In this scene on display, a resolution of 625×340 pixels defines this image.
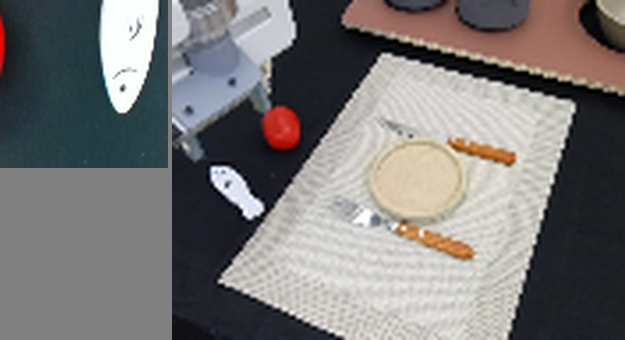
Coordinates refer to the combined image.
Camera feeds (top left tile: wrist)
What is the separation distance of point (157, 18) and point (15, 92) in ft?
0.357

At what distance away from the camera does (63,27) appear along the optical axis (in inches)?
7.96

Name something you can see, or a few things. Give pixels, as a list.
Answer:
- fish (128,32)

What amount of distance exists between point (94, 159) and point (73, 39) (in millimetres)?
74

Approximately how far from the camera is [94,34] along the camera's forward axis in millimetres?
201

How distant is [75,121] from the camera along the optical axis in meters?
0.222

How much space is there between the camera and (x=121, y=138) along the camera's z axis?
0.727ft

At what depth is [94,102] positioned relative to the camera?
0.707 ft

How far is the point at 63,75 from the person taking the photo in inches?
8.37

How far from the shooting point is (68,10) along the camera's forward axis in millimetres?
199

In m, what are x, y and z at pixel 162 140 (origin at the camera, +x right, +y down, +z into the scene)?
(0.060, 0.032, 0.219)

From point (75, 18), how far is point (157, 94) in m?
0.071

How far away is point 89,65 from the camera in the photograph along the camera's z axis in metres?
0.208

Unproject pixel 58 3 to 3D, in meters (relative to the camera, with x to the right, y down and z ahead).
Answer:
(-0.016, -0.040, 0.198)

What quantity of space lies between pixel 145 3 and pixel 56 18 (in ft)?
0.201
